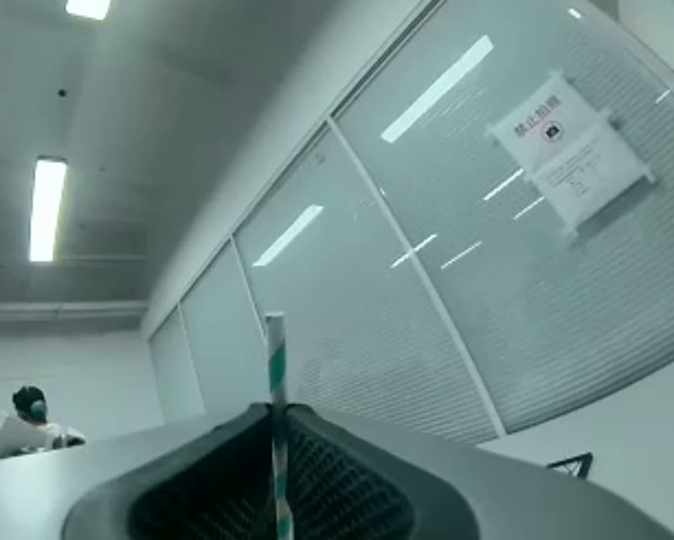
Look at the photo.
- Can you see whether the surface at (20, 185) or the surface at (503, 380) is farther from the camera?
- The surface at (20, 185)
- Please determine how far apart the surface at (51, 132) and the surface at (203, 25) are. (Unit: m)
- About 1.6 m
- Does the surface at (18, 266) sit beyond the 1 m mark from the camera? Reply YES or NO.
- YES
